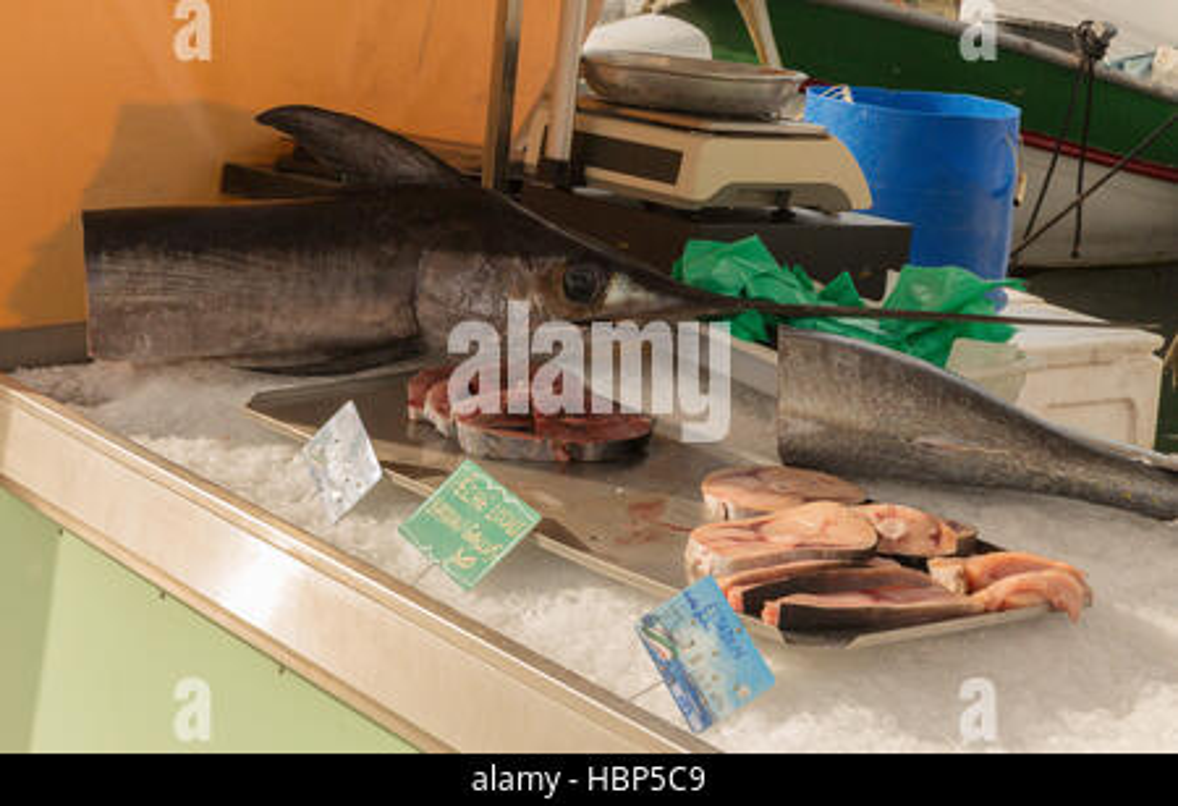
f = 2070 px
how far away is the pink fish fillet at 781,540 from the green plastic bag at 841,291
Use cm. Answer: 69.1 cm.
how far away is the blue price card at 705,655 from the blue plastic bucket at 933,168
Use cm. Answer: 212.6 cm.
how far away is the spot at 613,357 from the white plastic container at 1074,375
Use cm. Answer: 71.4 cm.
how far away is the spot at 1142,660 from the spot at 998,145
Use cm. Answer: 209.0 cm.
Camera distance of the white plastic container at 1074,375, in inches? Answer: 112.3 in.
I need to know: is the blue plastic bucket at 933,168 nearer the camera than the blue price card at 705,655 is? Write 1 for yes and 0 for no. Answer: 0
